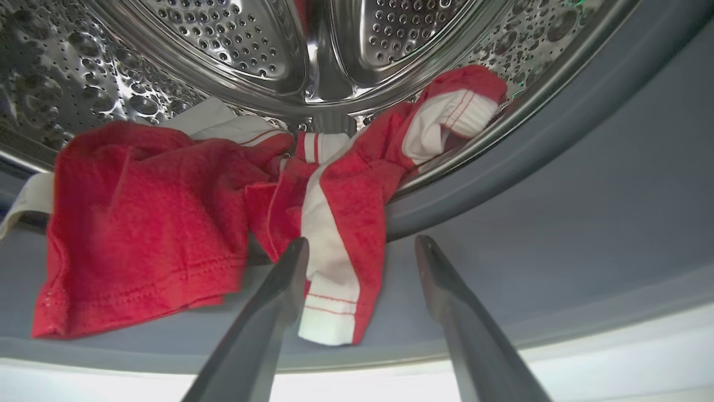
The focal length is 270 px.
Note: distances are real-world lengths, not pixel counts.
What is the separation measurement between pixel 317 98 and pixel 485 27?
8.46 inches

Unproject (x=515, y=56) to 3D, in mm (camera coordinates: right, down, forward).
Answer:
(159, -158, 267)

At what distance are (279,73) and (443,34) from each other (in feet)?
0.67

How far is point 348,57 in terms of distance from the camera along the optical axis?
0.34 metres

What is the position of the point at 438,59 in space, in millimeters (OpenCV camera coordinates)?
(100, -190, 332)

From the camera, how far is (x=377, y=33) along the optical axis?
318 millimetres

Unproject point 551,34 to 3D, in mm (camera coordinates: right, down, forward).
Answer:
(170, -157, 229)

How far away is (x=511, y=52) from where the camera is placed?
272 millimetres

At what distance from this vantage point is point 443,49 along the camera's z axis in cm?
32.7

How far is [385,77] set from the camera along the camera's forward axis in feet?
1.16

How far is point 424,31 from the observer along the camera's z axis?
317 millimetres

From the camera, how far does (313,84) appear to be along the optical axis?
13.98 inches

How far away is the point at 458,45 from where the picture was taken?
320 millimetres

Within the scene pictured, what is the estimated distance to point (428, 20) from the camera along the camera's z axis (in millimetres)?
309
